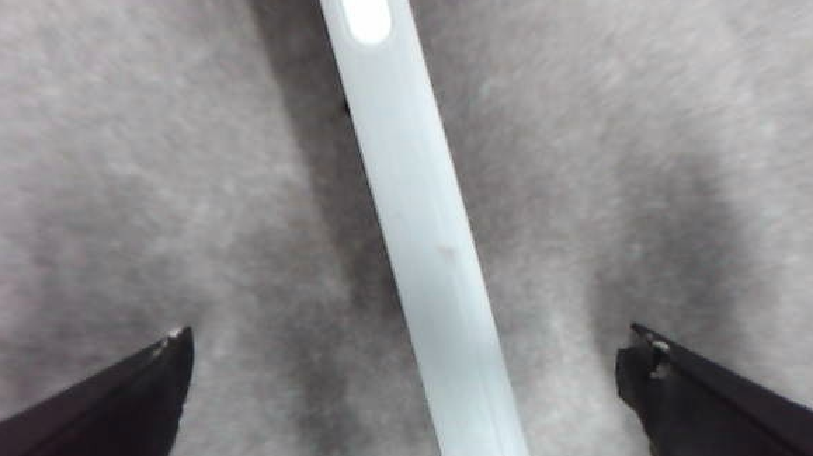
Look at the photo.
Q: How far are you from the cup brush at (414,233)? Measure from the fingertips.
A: 32 millimetres
